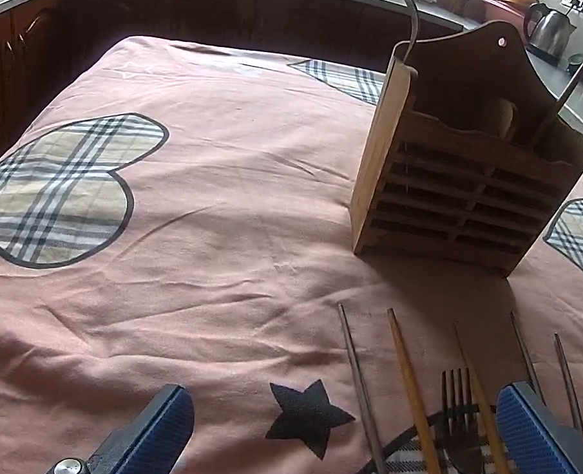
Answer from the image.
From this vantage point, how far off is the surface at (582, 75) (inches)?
roughly 9.5 inches
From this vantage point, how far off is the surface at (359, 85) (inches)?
roughly 22.0 inches
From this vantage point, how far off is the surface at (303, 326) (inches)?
roughly 9.2 inches
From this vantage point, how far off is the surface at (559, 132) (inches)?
roughly 9.7 inches
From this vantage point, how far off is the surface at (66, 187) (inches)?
roughly 11.4 inches
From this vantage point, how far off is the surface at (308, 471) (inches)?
roughly 6.7 inches
